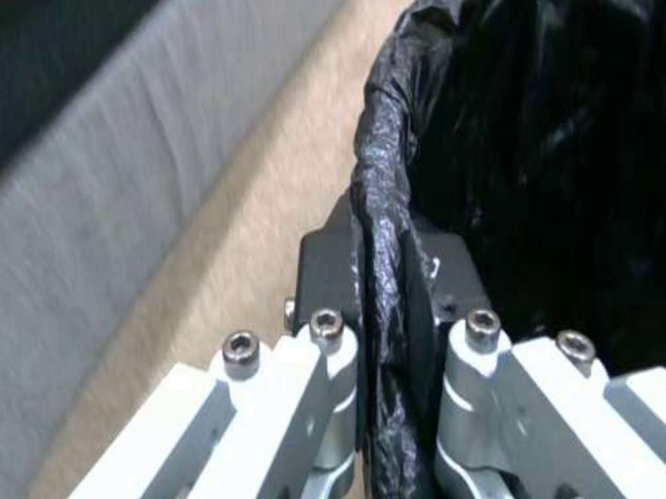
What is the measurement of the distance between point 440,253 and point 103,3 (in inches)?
12.13

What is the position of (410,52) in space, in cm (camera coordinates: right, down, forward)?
(2.8, -5.3, 15.0)

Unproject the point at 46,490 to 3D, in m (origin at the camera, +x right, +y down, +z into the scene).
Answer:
(-0.235, 0.148, 0.356)

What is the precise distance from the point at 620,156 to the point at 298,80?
1.578 ft

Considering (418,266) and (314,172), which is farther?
(314,172)

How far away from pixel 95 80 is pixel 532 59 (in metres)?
0.30

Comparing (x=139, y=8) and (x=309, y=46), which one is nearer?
(x=139, y=8)

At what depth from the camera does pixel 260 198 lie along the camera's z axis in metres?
0.52

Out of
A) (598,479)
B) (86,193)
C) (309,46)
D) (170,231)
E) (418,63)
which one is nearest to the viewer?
(598,479)

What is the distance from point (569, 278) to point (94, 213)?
342mm

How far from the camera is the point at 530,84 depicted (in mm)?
184

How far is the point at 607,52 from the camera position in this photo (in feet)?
0.60

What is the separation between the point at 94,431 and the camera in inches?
15.09

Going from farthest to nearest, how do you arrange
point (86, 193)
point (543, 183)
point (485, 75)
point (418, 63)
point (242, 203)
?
point (242, 203) > point (86, 193) > point (543, 183) > point (485, 75) > point (418, 63)

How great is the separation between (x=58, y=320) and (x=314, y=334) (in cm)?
33.2

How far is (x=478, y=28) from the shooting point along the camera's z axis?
16.4 centimetres

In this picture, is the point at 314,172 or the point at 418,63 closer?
the point at 418,63

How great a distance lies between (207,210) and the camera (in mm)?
496

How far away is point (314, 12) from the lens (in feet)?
2.03

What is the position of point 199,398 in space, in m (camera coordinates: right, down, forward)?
(-0.022, 0.018, 0.071)

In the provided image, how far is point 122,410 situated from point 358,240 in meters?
0.37

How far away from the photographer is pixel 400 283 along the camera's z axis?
0.10 m

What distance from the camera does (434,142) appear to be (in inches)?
6.64
